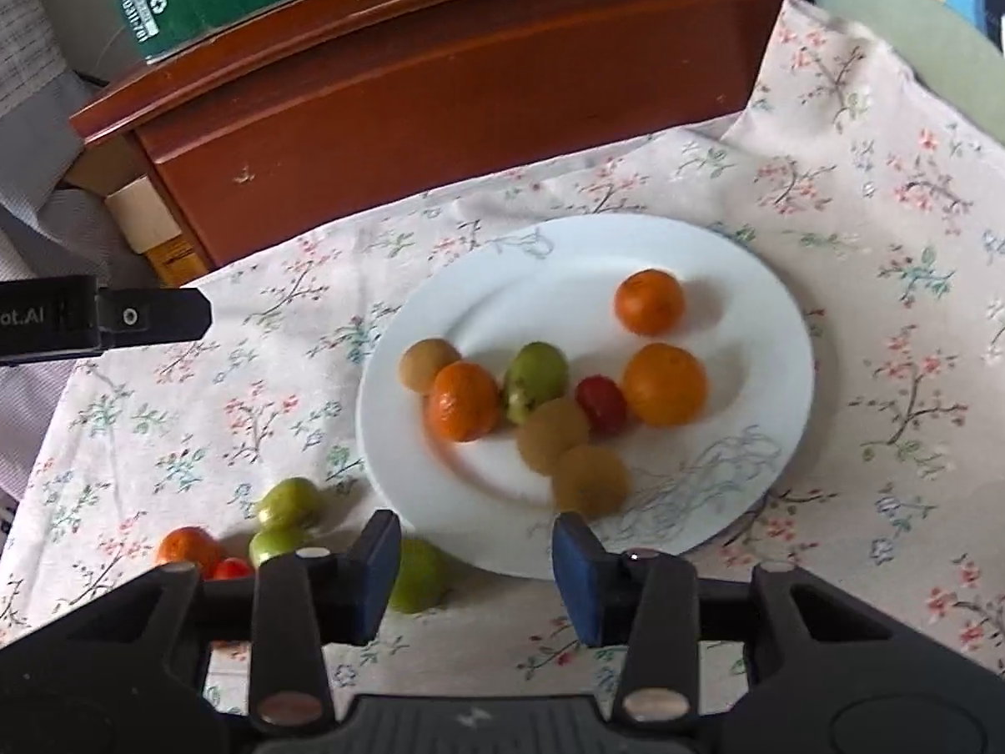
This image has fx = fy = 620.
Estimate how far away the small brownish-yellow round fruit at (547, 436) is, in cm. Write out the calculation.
Real size ≈ 3.0 cm
Edge pixels: (522, 460), (580, 408)
Size in pixels = √((580 - 522)² + (460 - 408)²) = 78 px
Distance from the camera = focal length · real size / size in pixels = 620 · 3.0 / 78 = 23.8 cm
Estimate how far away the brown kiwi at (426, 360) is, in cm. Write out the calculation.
Real size ≈ 2.8 cm
Edge pixels: (404, 385), (445, 341)
Size in pixels = √((445 - 404)² + (385 - 341)²) = 60 px
Distance from the camera = focal length · real size / size in pixels = 620 · 2.8 / 60 = 28.9 cm
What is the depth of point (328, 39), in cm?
30.5
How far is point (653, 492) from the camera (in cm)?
22.3
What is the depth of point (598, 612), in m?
0.09
